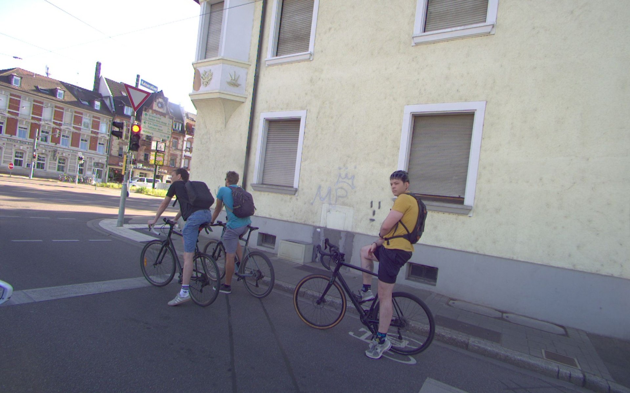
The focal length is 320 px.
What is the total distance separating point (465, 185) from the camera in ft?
20.7

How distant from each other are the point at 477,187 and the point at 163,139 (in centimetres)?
970

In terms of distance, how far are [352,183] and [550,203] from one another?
3.70 metres

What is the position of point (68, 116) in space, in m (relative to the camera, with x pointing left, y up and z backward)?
(37.78, 13.11, -49.35)

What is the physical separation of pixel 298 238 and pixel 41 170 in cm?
5631

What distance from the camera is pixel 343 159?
7518mm

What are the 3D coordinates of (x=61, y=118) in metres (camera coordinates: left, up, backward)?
(38.28, 12.58, -48.63)

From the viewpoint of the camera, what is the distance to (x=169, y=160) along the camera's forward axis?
64.0m

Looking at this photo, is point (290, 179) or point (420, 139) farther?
point (290, 179)

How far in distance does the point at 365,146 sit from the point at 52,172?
57626mm

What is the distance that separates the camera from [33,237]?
7168mm

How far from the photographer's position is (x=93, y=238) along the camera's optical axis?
26.3ft

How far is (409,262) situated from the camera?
3536 millimetres

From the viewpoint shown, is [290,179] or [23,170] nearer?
[290,179]

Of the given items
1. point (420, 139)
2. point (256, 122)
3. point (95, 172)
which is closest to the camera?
point (420, 139)

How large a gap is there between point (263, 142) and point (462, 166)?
5073 mm

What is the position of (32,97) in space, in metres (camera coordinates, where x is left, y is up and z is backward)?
(39.63, 14.57, -45.25)

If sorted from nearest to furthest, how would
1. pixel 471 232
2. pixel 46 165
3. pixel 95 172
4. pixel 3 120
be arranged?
pixel 471 232 < pixel 3 120 < pixel 46 165 < pixel 95 172

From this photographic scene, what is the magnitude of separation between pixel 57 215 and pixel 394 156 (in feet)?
37.0

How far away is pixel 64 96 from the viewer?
48.7m

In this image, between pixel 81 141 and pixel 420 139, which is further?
pixel 81 141

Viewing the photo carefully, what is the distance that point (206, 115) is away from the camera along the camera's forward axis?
9.87 m

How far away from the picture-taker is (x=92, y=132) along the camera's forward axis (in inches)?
2048
